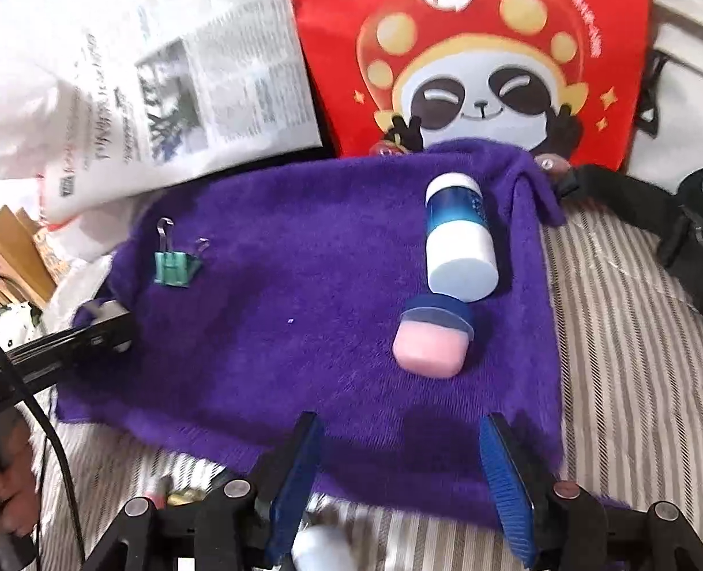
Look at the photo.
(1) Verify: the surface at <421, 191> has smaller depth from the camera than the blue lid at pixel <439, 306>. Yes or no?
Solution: no
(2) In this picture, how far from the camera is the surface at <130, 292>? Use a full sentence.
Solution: The z-distance from the camera to the surface at <130, 292> is 26.5 cm.
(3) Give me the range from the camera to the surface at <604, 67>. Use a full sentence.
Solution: The estimated depth of the surface at <604, 67> from the camera is 15.1 cm.
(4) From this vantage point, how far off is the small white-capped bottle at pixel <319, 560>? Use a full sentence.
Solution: Seen from the camera, the small white-capped bottle at pixel <319, 560> lies at a depth of 10.3 cm.
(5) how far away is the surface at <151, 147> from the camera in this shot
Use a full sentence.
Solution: In this image, the depth of the surface at <151, 147> is roughly 26.7 cm.
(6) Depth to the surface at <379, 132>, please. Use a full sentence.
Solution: The camera sees the surface at <379, 132> at a depth of 24.2 cm.
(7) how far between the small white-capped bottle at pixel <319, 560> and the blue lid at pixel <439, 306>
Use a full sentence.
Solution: The estimated distance from the blue lid at pixel <439, 306> to the small white-capped bottle at pixel <319, 560> is 12.3 cm.
